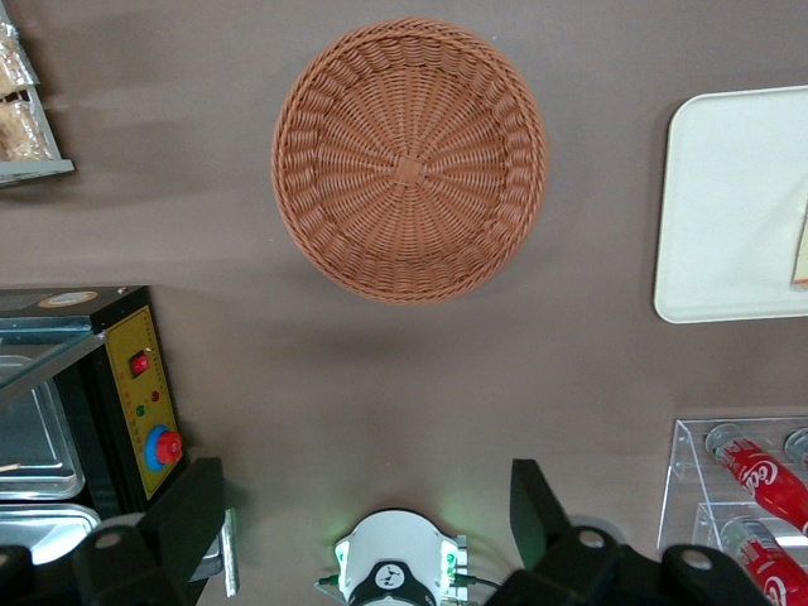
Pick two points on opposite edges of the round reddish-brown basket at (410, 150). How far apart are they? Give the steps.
Actual size ≈ 28.7 cm
Edge pixels: (273, 160), (546, 160)
Apparent size = 546 − 273 = 273 px
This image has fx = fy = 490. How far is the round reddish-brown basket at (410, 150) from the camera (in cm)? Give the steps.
Distance = focal length × actual size / apparent size = 490 × 28.7 / 273 = 51.5 cm
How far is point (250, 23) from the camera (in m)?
0.528
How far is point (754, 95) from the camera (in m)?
0.529
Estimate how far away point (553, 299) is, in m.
0.618
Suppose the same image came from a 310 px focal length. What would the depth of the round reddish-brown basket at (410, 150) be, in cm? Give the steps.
Distance = focal length × actual size / apparent size = 310 × 28.7 / 273 = 32.6 cm
